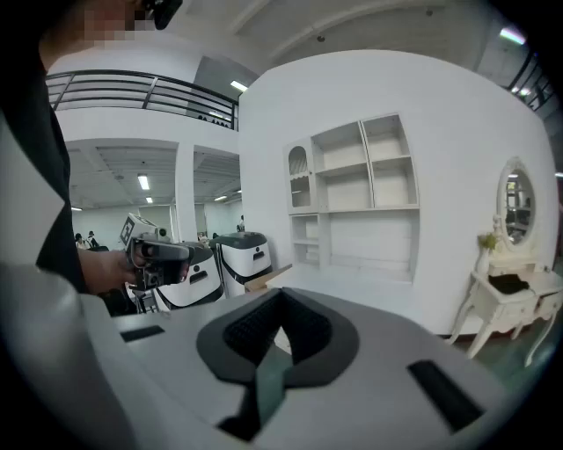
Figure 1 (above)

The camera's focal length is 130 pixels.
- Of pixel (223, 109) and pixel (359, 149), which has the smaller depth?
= pixel (359, 149)
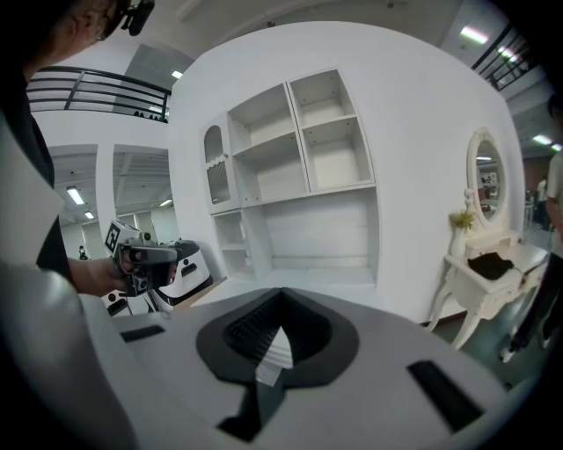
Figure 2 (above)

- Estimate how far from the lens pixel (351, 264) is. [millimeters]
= 783
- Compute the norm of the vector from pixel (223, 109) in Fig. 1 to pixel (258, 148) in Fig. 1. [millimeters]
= 1381
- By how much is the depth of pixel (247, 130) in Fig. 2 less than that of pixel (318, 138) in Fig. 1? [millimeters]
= 136
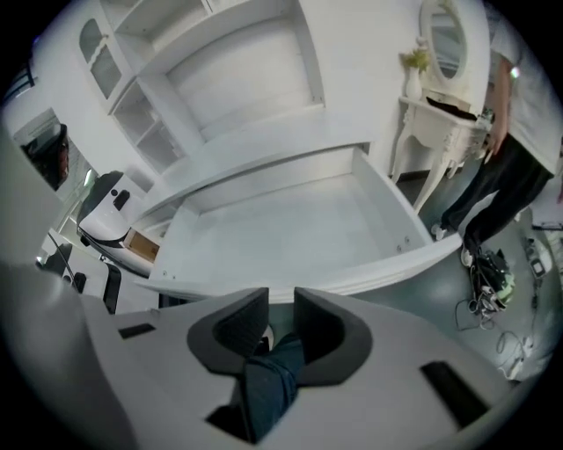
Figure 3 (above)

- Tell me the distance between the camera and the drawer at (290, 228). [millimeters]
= 307
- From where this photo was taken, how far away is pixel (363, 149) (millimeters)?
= 280
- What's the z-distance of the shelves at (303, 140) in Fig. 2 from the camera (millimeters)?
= 543
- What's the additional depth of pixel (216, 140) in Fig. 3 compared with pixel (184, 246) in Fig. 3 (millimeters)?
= 226
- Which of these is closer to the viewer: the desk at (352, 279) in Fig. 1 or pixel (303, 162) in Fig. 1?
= desk at (352, 279) in Fig. 1
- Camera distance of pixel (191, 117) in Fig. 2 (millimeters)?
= 1094
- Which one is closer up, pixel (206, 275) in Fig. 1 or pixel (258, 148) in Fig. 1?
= pixel (206, 275) in Fig. 1
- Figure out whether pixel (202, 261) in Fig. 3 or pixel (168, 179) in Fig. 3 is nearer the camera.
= pixel (202, 261) in Fig. 3
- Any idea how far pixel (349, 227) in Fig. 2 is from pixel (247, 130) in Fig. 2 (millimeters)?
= 984
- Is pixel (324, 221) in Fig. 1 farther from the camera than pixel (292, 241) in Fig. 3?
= yes
